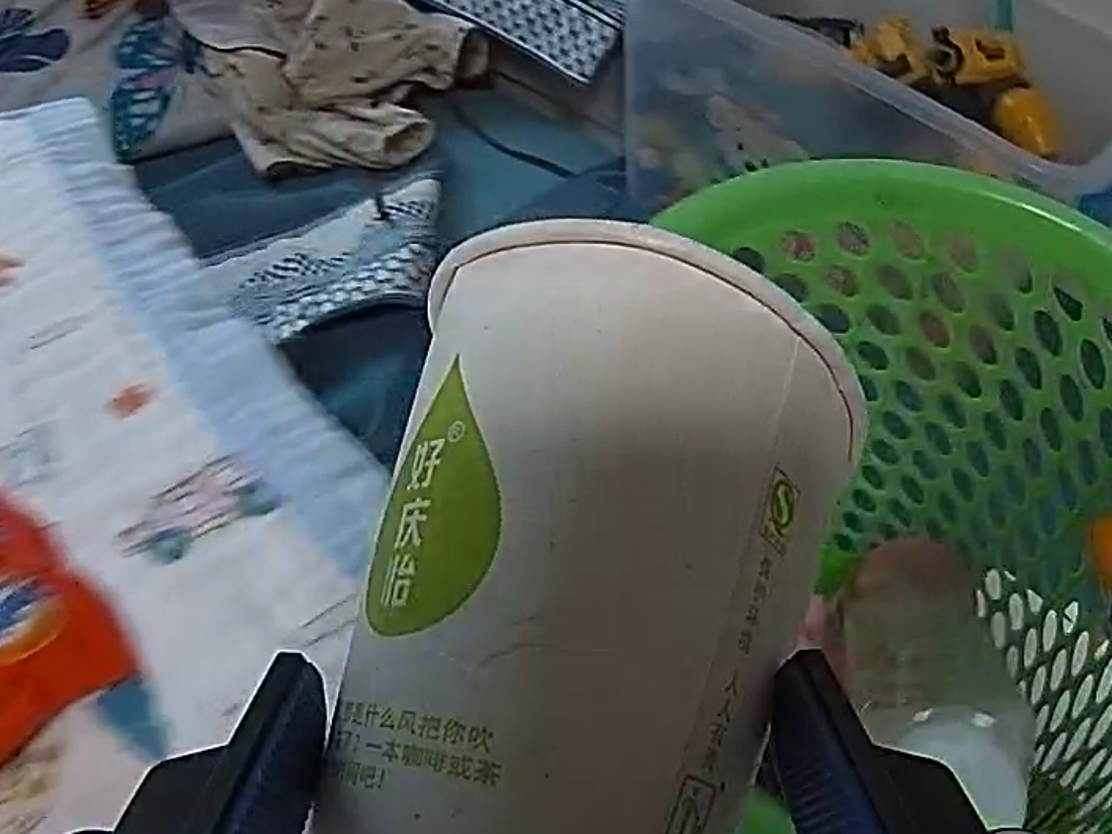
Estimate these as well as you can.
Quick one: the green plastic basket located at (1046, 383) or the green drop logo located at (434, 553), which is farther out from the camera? The green plastic basket
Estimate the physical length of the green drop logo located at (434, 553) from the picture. 0.026 metres
